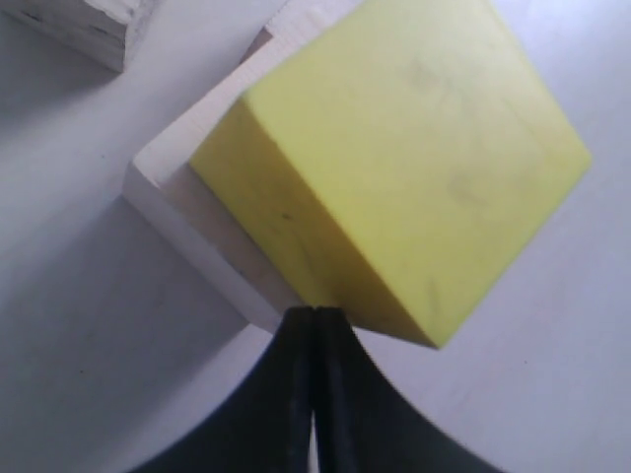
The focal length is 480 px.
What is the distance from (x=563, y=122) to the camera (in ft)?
0.355

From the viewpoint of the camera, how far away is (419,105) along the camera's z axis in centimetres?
9.5

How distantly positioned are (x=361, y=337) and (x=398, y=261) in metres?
0.160

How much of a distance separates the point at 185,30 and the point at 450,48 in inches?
6.14

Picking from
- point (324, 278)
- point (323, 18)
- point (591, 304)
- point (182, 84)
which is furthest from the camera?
point (591, 304)

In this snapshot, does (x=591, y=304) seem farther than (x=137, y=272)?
Yes

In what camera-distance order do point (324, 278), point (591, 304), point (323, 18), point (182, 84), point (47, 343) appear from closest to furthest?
point (324, 278) < point (323, 18) < point (47, 343) < point (182, 84) < point (591, 304)

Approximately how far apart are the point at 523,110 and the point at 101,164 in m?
0.164

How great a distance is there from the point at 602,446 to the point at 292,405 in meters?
0.311

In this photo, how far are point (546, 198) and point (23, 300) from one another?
0.184 metres

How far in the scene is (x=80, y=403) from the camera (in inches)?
7.54

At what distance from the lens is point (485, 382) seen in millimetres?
269

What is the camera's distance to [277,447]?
6.3 centimetres

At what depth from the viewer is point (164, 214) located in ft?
0.526

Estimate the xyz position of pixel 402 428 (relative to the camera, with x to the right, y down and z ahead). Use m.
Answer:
(0.013, 0.030, 0.069)

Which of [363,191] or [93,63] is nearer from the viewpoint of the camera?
[363,191]

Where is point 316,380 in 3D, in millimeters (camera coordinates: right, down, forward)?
(1, 35, 101)

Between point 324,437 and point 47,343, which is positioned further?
point 47,343

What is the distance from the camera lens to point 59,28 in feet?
0.609

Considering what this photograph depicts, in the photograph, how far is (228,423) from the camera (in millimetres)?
69

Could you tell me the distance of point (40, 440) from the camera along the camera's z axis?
0.608 feet

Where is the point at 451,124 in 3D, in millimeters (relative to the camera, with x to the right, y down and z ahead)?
(28, -18, 98)

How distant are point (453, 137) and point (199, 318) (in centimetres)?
15.1
